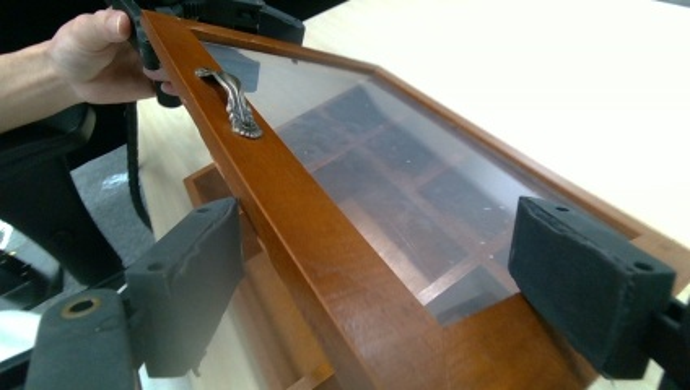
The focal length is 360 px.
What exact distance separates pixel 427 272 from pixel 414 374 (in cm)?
6.6

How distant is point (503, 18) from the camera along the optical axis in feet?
1.493

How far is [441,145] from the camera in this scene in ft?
0.811

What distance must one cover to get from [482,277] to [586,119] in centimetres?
25.7

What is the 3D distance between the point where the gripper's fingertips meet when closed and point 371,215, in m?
0.054

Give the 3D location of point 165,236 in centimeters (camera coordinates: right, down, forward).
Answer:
(-3.9, 0.9, 7.7)

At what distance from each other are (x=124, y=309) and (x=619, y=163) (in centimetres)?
33.6

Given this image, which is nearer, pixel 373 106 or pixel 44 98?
pixel 373 106

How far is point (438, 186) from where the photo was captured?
0.661 feet

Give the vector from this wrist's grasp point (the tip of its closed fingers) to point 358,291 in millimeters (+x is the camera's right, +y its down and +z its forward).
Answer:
(-6, 15, -32)

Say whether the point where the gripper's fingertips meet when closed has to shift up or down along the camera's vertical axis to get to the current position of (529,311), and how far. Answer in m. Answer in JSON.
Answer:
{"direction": "down", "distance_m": 0.024}

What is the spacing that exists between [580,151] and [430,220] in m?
0.198

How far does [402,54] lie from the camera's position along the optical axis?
448 mm

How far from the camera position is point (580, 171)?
0.278 metres

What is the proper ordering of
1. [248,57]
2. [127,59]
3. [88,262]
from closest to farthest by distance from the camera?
1. [248,57]
2. [127,59]
3. [88,262]

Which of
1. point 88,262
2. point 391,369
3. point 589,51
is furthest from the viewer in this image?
point 88,262

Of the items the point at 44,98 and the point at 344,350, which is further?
the point at 44,98

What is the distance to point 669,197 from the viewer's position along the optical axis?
0.816ft

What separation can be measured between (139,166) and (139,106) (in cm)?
14.5

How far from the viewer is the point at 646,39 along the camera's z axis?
36.7cm

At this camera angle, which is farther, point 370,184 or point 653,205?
point 653,205

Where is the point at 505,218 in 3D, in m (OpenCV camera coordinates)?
(0.087, 0.013, 0.191)

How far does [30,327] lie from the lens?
0.319 m

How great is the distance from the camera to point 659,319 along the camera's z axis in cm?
6.4

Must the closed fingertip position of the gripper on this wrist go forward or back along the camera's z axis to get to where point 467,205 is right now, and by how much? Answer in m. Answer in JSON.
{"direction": "forward", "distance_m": 0.081}

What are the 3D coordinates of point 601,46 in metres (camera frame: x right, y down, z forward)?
(0.275, -0.159, 0.375)

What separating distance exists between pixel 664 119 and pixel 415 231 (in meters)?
0.282
